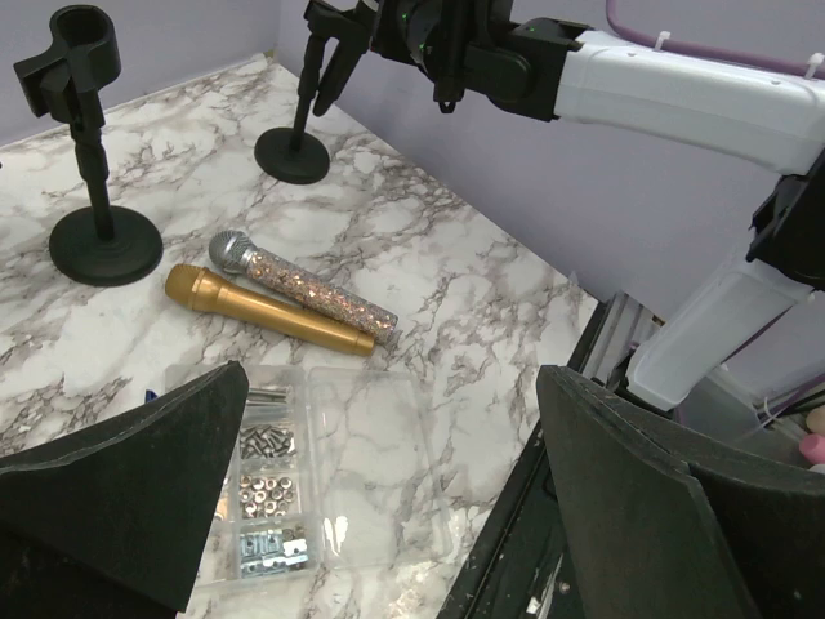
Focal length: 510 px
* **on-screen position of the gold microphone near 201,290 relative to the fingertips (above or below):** above
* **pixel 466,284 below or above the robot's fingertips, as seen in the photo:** above
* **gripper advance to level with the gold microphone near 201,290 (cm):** 28.1
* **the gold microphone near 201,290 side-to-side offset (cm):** left 22.0
